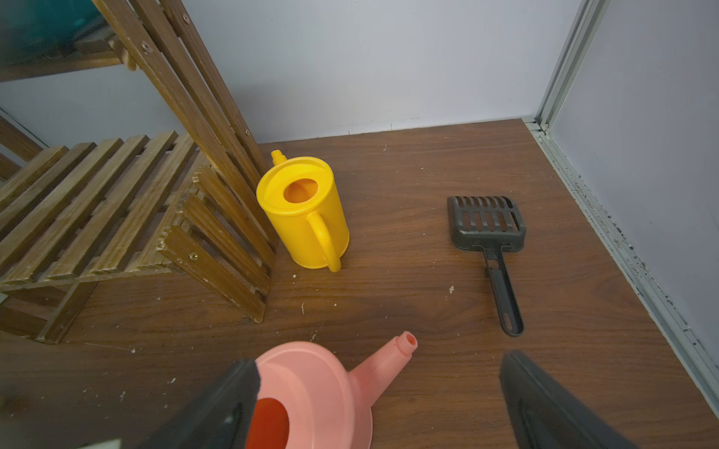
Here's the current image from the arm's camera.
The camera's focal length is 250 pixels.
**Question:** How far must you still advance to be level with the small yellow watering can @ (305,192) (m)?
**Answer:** 0.247 metres.

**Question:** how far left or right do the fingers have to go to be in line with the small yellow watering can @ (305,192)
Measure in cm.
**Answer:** Left: 8.8 centimetres.

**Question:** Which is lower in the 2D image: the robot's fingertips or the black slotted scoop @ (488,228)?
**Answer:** The robot's fingertips.

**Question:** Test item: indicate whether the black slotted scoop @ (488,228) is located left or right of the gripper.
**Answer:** Right.

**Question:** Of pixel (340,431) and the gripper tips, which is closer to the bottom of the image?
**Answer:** Pixel (340,431).

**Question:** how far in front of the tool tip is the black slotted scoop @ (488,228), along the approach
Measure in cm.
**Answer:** 24.0 centimetres.

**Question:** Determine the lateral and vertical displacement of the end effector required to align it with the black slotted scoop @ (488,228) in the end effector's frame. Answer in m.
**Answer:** Right: 0.153 metres and down: 0.065 metres.

